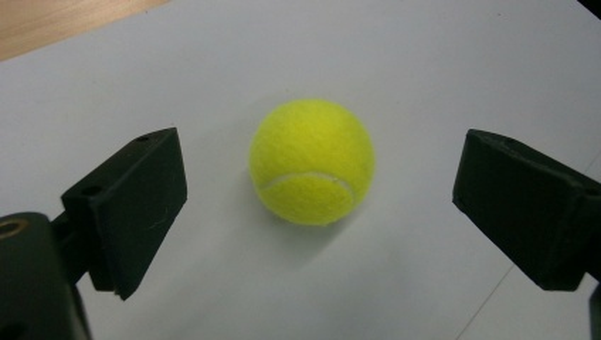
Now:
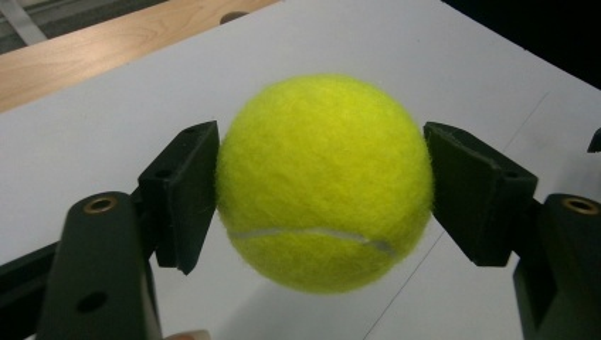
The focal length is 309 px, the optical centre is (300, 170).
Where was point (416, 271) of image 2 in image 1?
[475, 314]
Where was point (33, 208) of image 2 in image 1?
[29, 202]
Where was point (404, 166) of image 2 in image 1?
moved
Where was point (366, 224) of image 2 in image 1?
moved
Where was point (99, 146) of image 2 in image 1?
[110, 123]
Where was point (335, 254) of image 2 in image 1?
moved
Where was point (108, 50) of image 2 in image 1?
out of view
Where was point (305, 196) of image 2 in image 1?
moved
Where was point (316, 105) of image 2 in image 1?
moved
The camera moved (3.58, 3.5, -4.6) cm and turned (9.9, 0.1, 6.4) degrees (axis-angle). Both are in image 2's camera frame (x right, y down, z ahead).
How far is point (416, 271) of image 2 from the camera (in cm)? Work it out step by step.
In image 1: (475, 314)
Lens distortion: small
Corrected for the turn = (475, 314) rotated by (-9.9, -0.1, -6.4) degrees = (511, 362)
Disparity in x = 511 − 416 = 95 px
Pixels from centre = 511 − 300 = 211 px
Depth = (focal length × move right − pixels from centre × move ahead) / disparity = (309 × 3.58 − 211 × (-4.6)) / 95 = (1106.22 − (-970.6)) / 95 = 2076.82 / 95 = 21.9 cm
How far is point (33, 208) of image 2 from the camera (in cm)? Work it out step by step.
In image 1: (29, 202)
Lens distortion: small
Corrected for the turn = (29, 202) rotated by (-9.9, -0.1, -6.4) degrees = (25, 289)
Disparity in y = 289 − 208 = 81 px
Pixels from centre = 289 − 170 = 119 px
Depth = (focal length × move down − pixels from centre × move ahead) / disparity = (309 × 3.5 − 119 × (-4.6)) / 81 = (1081.5 − (-547.4)) / 81 = 1628.9 / 81 = 20.1 cm
